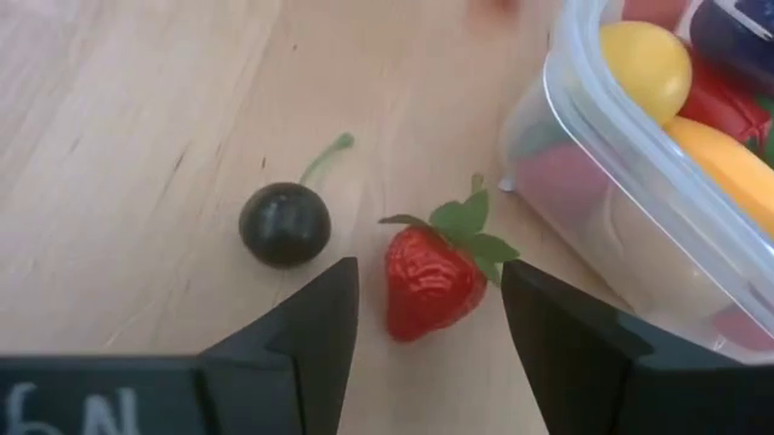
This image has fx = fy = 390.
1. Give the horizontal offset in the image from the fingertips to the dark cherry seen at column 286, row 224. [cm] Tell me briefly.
About 3.7 centimetres left.
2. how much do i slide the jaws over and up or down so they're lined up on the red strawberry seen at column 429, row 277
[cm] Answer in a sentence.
Move 0.2 centimetres right and 0.0 centimetres up to align with the red strawberry seen at column 429, row 277.
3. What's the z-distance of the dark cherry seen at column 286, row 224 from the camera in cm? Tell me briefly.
10.4 centimetres.
